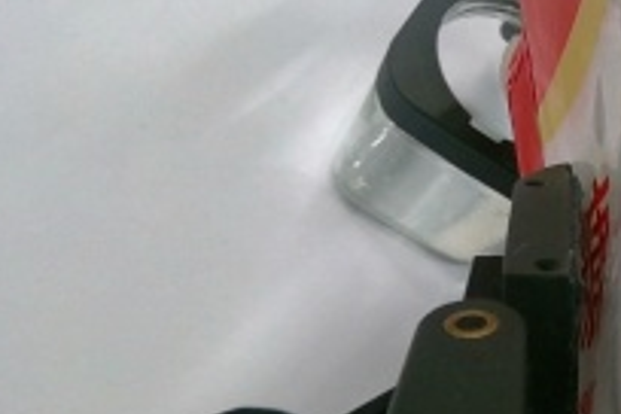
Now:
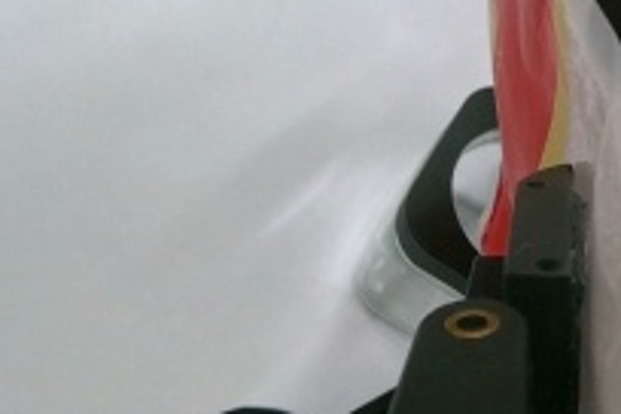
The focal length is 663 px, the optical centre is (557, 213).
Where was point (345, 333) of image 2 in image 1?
[323, 225]
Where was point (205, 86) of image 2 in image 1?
out of view
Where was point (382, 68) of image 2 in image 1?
out of view
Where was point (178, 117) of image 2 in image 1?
out of view
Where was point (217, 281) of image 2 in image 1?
[184, 163]
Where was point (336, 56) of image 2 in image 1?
out of view
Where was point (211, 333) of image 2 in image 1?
[177, 215]
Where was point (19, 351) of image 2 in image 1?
out of view
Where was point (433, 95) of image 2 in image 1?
out of view
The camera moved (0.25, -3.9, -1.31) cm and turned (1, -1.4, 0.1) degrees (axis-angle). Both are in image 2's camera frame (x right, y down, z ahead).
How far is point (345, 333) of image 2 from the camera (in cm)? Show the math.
In image 1: (323, 225)
Lens distortion: small
Corrected for the turn = (323, 225) rotated by (-1, 1.4, -0.1) degrees = (341, 237)
Parallax in y = 237 - 333 = -96 px
Pixels from centre = 237 - 213 = 24 px
Depth = (focal length * move down - pixels from centre * move ahead) / parallax = (663 * (-3.9) - 24 * (-1.31)) / (-96) = (-2585.7 - (-31.44)) / (-96) = -2554.26 / (-96) = 26.6 cm
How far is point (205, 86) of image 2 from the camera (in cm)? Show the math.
In image 1: out of view, so can't triangulate
Estimated depth ~ 27.1 cm
